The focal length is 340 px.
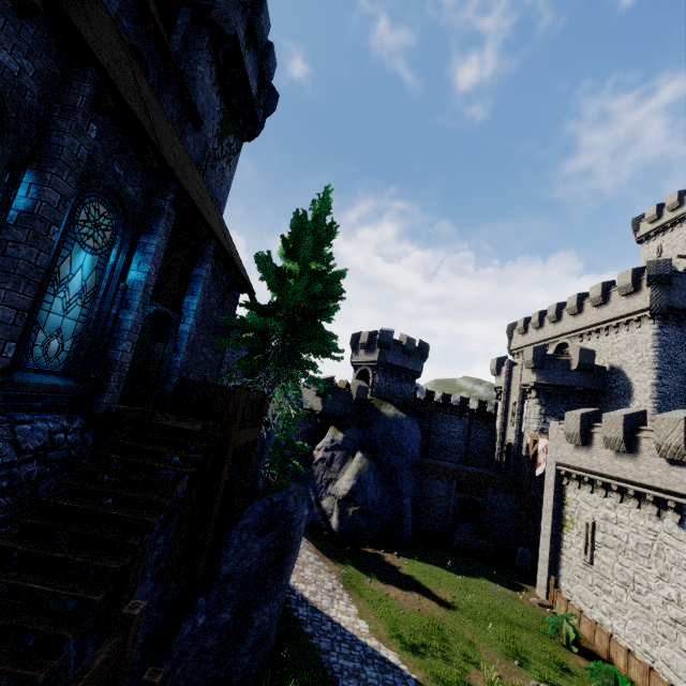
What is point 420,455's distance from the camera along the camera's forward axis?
101 ft

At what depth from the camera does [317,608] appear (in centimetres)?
1581

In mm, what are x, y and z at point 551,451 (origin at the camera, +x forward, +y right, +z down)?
(22766, 13837, 7221)

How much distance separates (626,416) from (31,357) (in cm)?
2286

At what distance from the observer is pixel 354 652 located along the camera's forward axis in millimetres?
13484

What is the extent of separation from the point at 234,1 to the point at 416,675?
96.0ft

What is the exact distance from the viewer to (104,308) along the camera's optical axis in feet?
24.8

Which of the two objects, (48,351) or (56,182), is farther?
(48,351)

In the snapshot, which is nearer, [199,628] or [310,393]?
[199,628]

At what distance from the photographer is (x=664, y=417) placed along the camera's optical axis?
15.0 m

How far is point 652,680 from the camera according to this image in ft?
46.7

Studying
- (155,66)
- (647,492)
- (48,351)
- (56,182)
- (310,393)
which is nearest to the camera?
(56,182)

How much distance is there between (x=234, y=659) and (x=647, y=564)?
58.6 feet

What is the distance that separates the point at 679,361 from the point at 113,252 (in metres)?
32.8

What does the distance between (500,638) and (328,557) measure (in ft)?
30.7

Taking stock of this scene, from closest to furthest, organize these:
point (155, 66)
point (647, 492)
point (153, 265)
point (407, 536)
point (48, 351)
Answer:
1. point (48, 351)
2. point (153, 265)
3. point (155, 66)
4. point (647, 492)
5. point (407, 536)

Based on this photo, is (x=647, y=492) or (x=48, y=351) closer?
(x=48, y=351)

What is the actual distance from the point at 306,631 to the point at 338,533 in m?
10.8

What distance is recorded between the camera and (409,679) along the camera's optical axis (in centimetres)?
1266

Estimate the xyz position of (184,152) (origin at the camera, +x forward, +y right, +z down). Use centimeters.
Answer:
(1174, -541, -651)

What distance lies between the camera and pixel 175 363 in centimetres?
1084

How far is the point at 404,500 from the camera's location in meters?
27.6

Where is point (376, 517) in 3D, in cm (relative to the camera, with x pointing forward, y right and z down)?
(2564, 252, 1302)
